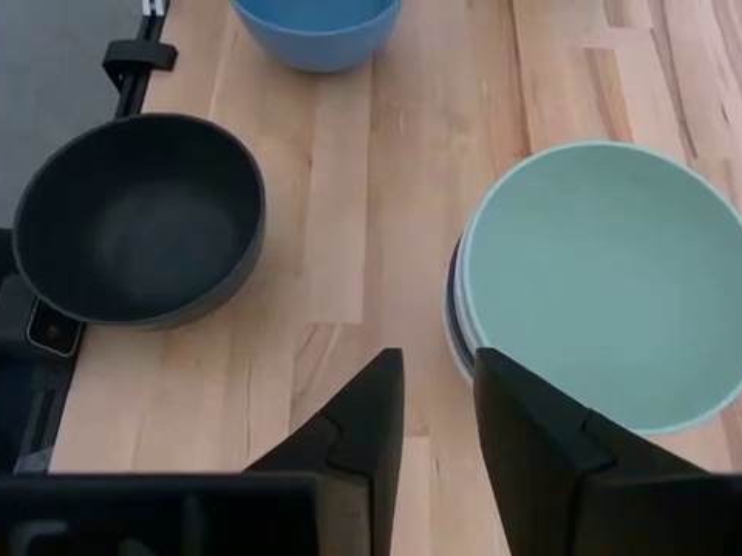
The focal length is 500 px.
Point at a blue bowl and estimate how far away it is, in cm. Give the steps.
Pixel: (320, 36)
Edges: (252, 36), (387, 36)
Apparent span = 387 - 252 = 135 px
Real span: about 10.7 cm
Depth = focal length * real span / apparent span = 500 * 10.7 / 135 = 39.6 cm
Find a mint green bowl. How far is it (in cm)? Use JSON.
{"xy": [612, 277], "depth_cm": 28.7}
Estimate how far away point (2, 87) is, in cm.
137.6
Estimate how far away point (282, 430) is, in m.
0.325
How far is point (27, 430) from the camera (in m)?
0.320
